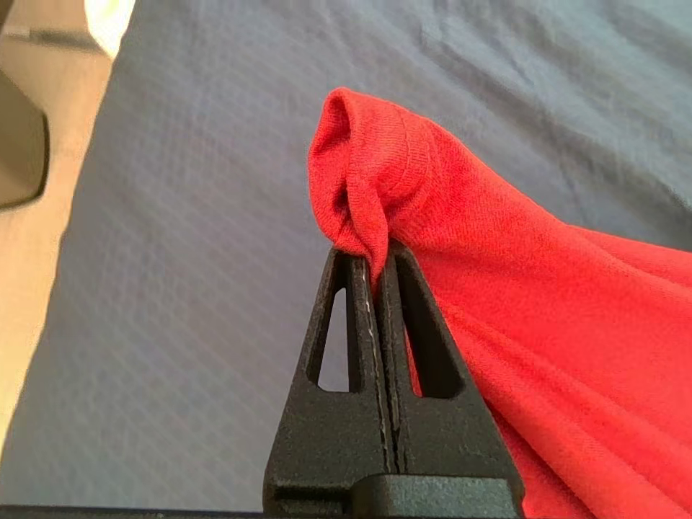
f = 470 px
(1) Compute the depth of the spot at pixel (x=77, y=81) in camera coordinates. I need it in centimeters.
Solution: 101.1 cm
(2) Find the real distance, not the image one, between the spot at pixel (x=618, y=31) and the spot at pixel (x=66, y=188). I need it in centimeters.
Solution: 100.5 cm
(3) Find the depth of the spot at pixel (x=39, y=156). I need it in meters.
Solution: 0.937 m
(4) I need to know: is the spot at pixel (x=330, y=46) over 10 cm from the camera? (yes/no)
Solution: yes
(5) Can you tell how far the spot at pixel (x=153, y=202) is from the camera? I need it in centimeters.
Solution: 21.8 cm
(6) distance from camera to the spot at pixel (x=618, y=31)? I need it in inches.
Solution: 10.0 in
